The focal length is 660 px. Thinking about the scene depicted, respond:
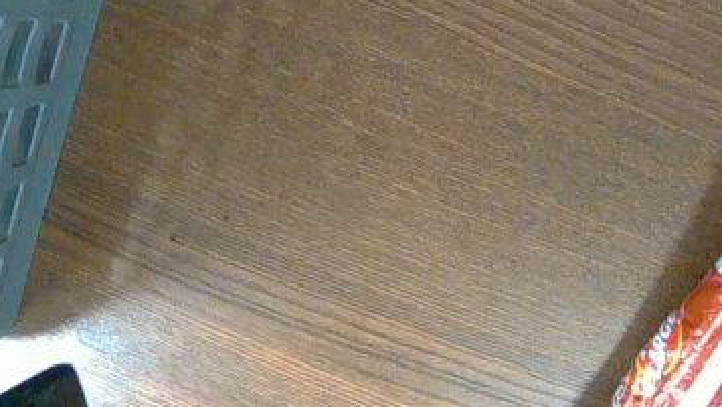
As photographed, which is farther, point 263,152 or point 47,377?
point 263,152

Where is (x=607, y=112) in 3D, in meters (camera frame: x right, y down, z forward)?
(0.115, -0.042, 0.295)

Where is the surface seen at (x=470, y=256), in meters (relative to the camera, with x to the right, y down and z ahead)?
(0.054, 0.025, 0.319)

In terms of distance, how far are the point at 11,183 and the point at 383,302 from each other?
0.590ft

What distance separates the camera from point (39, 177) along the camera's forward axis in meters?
0.332

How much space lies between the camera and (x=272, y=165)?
32.8 cm

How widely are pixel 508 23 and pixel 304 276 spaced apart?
15.8 centimetres

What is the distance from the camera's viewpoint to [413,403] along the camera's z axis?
13.31 inches

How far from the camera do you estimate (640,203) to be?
0.300 m

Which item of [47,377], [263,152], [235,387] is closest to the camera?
[47,377]

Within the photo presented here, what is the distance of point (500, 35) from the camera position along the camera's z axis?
0.297 m

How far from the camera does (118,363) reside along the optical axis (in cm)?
36.3

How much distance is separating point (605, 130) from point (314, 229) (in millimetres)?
148

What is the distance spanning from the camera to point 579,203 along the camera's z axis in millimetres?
305

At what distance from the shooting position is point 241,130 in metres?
0.327

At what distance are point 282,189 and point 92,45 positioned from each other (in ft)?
0.386

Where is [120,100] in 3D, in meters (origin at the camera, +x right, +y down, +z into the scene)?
(-0.119, -0.052, 0.335)

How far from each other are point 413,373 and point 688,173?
0.543ft

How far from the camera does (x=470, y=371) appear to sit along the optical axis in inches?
12.98

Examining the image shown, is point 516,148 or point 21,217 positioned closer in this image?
point 516,148

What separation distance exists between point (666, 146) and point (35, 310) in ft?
1.088

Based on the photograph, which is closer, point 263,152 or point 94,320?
point 263,152

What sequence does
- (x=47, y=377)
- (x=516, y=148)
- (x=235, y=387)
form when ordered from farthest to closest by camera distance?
(x=235, y=387)
(x=516, y=148)
(x=47, y=377)
